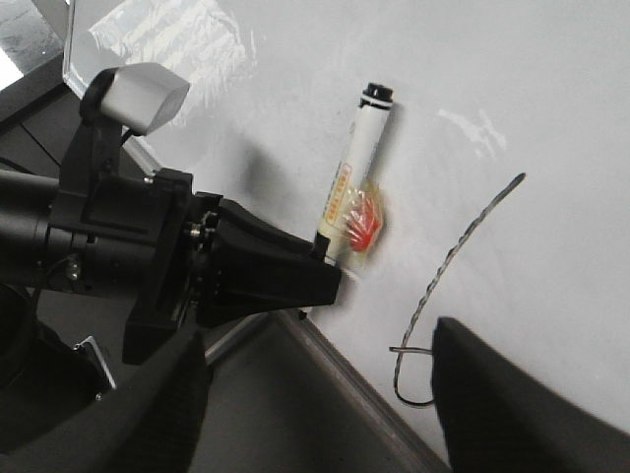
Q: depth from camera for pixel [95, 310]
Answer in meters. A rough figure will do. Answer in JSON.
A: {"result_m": 0.53}
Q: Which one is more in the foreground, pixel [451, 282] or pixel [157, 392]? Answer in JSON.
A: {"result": "pixel [157, 392]"}
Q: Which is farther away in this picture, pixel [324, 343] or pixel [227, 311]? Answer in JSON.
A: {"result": "pixel [324, 343]"}
